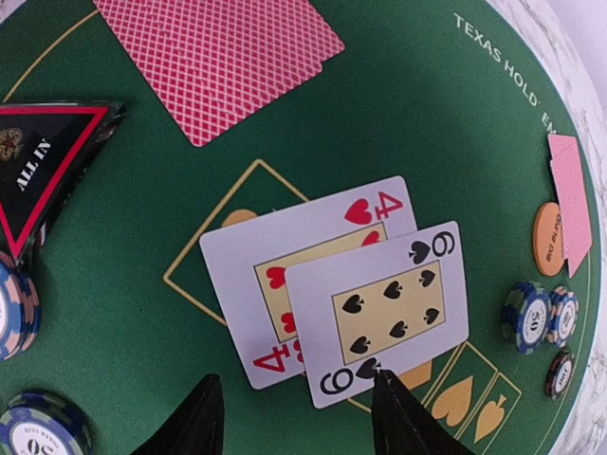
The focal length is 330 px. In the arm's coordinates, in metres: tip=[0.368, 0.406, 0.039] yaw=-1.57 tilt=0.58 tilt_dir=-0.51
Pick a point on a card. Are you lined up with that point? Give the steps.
Card: at (382, 305)
Going straight down, the gripper lands at: (278, 363)
Offset right in the picture ≈ 0.046 m
Offset up in the picture ≈ 0.019 m
Picture right, in the arm's axes = (cos(yaw), sin(yaw)) = (cos(-1.57), sin(-1.57)) = (0.001, -1.000)
Picture up, in the arm's axes = (-sin(yaw), cos(yaw)) = (1.000, 0.001)
Move = offset right · picture right + offset up · picture up = 0.046 · (0.001, -1.000) + 0.019 · (1.000, 0.001) = (0.019, -0.046) m
Goal = tip + move = (0.368, 0.406) + (0.019, -0.046) = (0.387, 0.360) m
Distance to move = √(0.019² + (-0.046)²) = 0.050 m
Lined up (within 0.02 m)? 0.050 ≥ 0.02, so no
